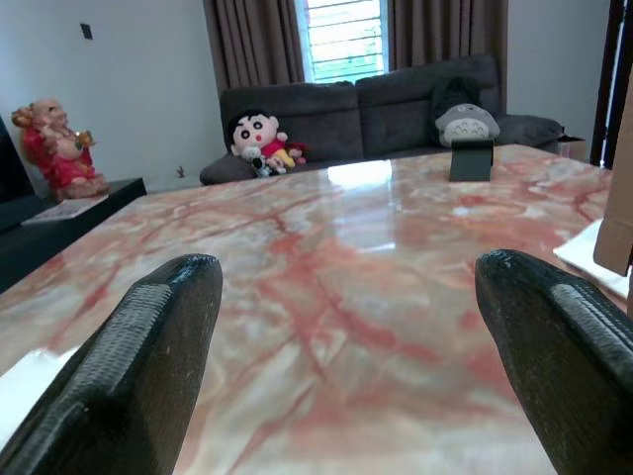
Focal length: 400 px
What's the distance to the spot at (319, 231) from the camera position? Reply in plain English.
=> Estimated at 546 mm.
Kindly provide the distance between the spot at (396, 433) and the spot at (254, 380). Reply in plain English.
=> ~108 mm
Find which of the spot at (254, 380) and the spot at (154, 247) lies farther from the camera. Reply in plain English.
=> The spot at (154, 247) is more distant.
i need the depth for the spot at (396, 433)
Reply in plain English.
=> Roughly 230 mm.
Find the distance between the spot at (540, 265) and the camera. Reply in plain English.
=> The depth is 82 mm.
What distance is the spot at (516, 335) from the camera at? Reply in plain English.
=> About 82 mm.
